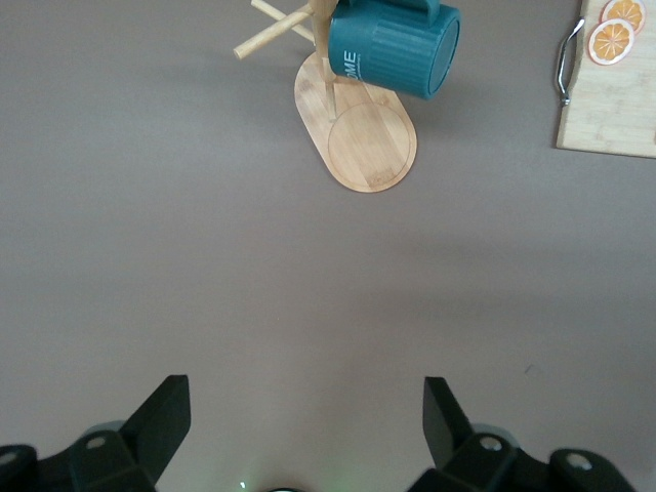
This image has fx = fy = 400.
Where in the image can you see the cup? Answer 'missing' if you can't see it.
Answer: [395, 46]
What's the z-distance of the surface at [194, 208] from the camera in cm? Spell it out.
Answer: sixty-one centimetres
Check: the surface at [78, 374] nearer than 100 centimetres to camera? Reply YES or NO.
Answer: YES
